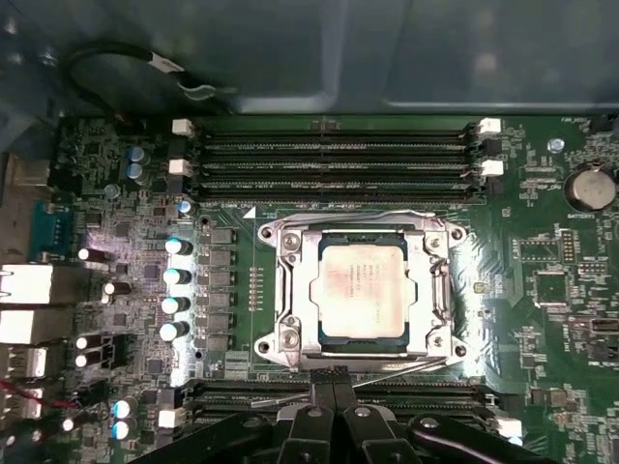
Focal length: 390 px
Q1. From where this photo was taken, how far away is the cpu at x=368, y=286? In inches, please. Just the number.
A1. 7.1

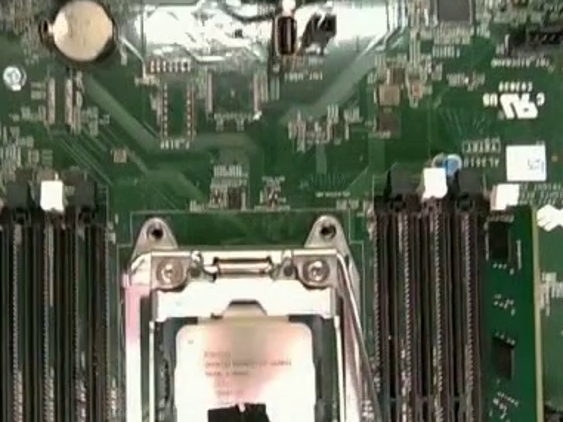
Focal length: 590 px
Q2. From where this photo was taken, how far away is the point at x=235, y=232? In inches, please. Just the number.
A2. 7.5

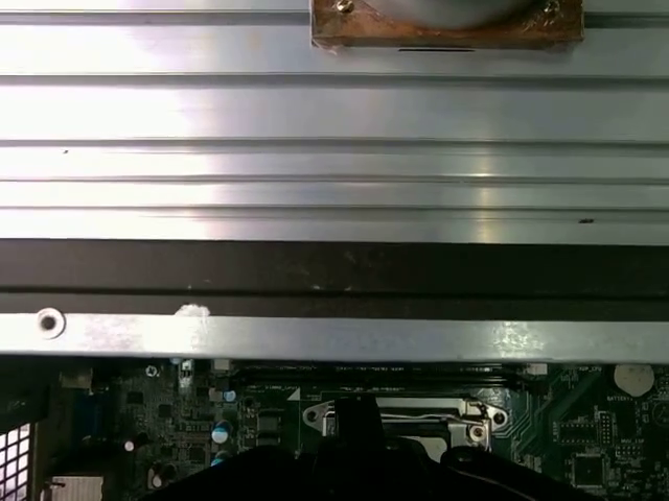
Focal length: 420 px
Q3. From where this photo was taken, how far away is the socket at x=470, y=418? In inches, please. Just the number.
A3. 8.0

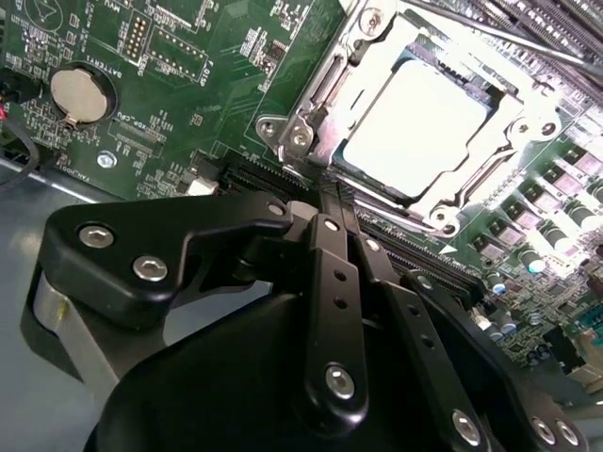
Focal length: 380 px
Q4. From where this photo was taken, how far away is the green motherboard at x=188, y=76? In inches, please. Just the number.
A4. 5.4

